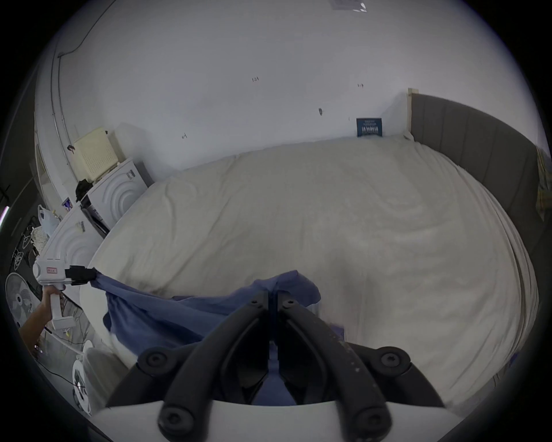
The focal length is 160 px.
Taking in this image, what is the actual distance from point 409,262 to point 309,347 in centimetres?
31.3

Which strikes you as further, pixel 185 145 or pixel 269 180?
pixel 185 145

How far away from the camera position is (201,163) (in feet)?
3.77

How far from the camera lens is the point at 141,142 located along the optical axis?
1.03m

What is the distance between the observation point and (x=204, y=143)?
103.5 centimetres

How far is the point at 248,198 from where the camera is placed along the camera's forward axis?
52.9 cm

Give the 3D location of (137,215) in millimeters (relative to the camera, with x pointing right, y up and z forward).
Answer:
(-798, 34, 719)

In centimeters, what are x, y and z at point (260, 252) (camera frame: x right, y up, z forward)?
(-3.6, -6.8, 35.8)

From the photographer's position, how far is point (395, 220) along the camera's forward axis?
0.32 meters

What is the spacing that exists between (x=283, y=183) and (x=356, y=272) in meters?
0.38

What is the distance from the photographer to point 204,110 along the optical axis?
2.852ft

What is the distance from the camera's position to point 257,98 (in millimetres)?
804

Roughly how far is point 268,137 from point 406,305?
3.521 feet

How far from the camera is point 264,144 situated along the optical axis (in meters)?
1.01

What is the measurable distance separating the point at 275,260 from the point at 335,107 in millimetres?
955

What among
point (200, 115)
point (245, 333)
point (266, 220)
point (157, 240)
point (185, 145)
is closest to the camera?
point (245, 333)

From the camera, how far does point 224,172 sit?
78.4 centimetres

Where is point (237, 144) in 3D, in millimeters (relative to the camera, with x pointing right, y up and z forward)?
(-265, 528, 1028)

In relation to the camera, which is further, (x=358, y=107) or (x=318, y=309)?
(x=358, y=107)

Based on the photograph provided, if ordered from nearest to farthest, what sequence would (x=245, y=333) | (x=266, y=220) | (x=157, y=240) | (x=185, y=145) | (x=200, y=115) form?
(x=245, y=333)
(x=266, y=220)
(x=157, y=240)
(x=200, y=115)
(x=185, y=145)

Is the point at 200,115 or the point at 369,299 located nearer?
the point at 369,299

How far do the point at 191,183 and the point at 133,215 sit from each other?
0.45 m

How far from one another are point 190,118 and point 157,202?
64.5 centimetres
